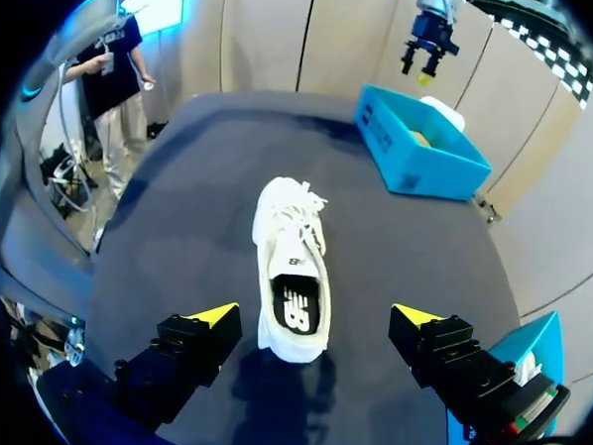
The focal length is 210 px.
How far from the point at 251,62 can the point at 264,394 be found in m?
1.883

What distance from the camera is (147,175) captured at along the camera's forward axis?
1.357 feet

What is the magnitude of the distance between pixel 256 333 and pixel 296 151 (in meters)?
0.410

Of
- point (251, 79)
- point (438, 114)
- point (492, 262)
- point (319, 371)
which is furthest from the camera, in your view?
point (251, 79)

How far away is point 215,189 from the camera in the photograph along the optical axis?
40.0cm

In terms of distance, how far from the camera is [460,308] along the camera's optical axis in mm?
285

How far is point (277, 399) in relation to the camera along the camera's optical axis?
20.1 cm

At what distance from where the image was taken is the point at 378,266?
1.093 ft

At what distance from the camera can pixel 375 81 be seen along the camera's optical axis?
140.1 centimetres

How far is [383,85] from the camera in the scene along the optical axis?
1407mm

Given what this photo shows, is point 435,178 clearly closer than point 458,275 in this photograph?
No

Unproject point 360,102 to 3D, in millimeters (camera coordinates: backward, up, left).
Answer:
(-568, 389, -195)

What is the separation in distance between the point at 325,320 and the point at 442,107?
184.5 centimetres

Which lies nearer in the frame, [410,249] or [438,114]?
[410,249]

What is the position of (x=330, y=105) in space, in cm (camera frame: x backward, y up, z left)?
(-70.0, 44.8, -12.0)

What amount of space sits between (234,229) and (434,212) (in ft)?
1.467

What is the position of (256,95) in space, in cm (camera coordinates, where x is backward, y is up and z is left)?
(-70.7, 50.0, 16.9)

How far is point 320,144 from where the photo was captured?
52.6cm

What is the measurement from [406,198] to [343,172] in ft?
0.525

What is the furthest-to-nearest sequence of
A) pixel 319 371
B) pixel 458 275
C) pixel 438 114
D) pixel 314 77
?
1. pixel 314 77
2. pixel 438 114
3. pixel 458 275
4. pixel 319 371

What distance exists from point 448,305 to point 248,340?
35.2 centimetres

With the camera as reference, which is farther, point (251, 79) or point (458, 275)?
point (251, 79)

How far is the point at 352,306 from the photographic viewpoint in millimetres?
289
